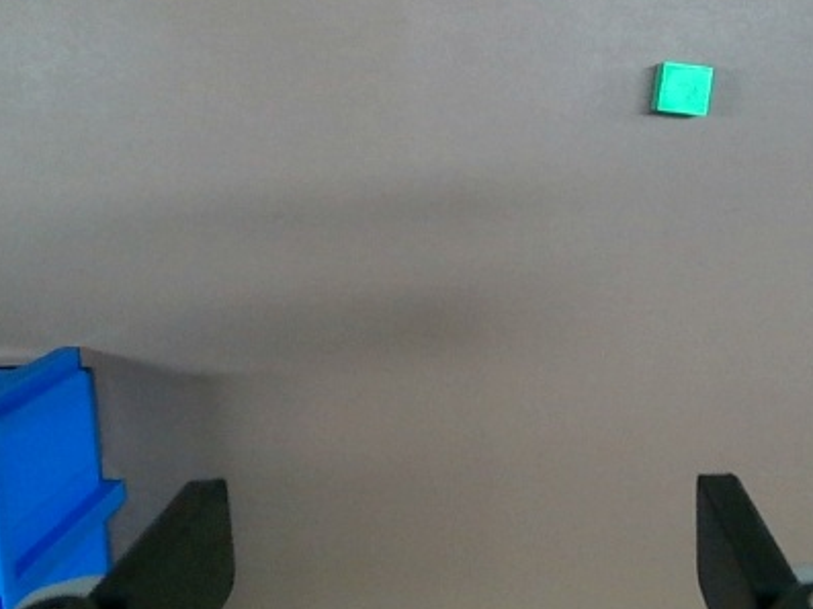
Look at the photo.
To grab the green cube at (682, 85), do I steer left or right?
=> right
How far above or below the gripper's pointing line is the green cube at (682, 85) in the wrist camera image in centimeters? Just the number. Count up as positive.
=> 9.6
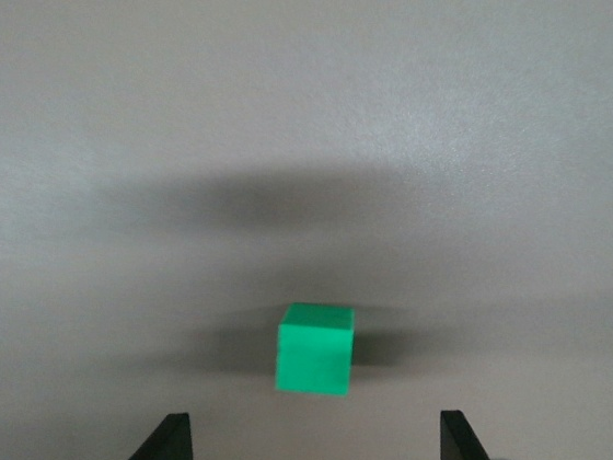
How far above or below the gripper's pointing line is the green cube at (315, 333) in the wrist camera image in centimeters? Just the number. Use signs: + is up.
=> 2.1
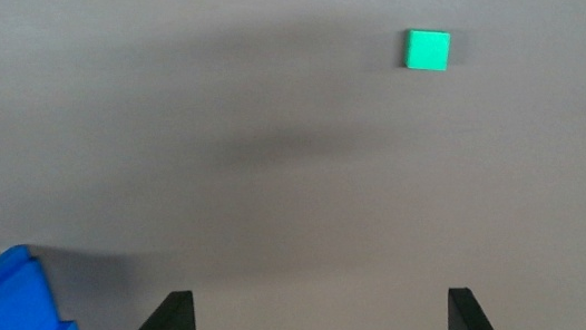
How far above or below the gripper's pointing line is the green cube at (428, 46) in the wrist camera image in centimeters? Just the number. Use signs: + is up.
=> 11.9
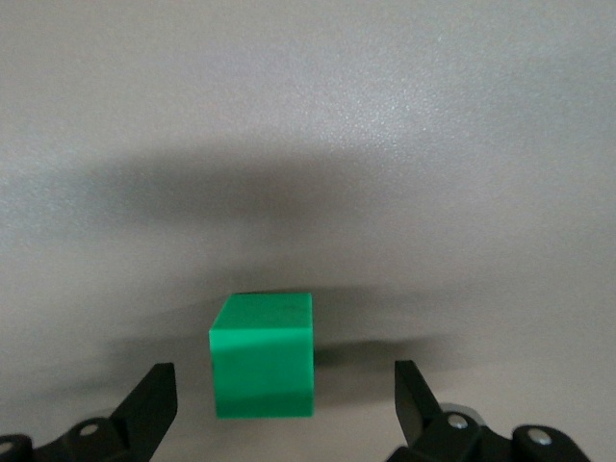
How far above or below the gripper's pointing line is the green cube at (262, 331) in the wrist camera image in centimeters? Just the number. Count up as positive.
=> 2.9
